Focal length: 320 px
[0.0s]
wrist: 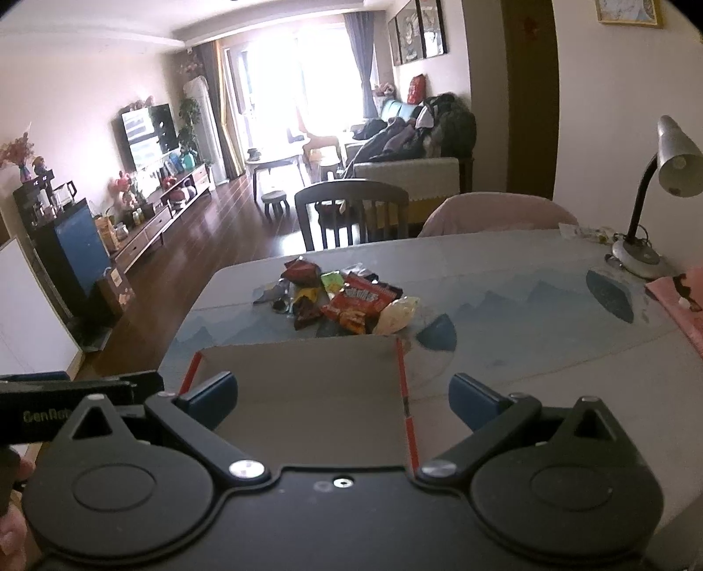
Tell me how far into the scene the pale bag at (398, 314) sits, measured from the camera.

Around 536 millimetres

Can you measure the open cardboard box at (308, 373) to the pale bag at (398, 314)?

Around 185 millimetres

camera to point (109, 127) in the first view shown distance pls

Around 2320 millimetres

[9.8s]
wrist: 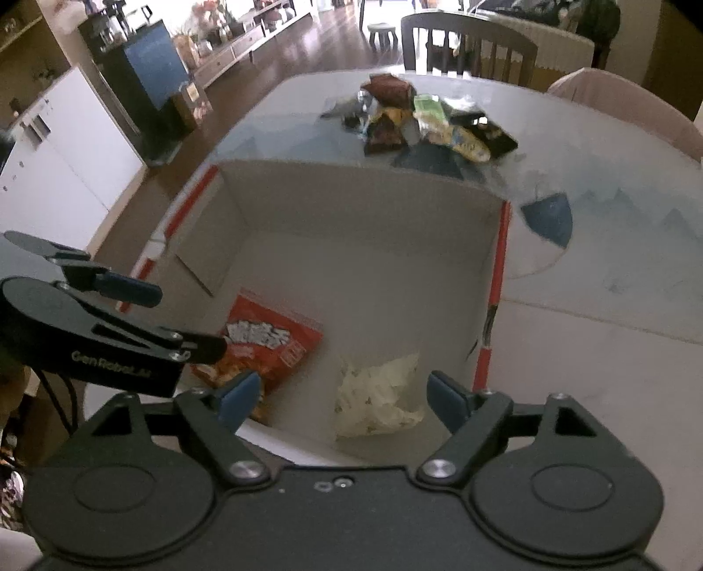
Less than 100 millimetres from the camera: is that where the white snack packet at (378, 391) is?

Nope

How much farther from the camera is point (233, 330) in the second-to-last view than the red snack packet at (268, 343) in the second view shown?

338 millimetres

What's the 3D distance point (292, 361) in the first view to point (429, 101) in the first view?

Around 2344 millimetres

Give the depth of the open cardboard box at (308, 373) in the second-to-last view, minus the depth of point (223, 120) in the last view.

-1511 millimetres

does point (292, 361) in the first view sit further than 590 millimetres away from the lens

Nope

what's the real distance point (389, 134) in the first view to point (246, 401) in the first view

Around 2260 millimetres

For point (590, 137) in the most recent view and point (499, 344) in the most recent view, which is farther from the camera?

Point (590, 137) in the most recent view

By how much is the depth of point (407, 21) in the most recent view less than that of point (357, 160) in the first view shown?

1444 millimetres

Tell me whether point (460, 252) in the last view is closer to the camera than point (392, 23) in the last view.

Yep

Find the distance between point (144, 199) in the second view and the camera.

Around 1679 millimetres

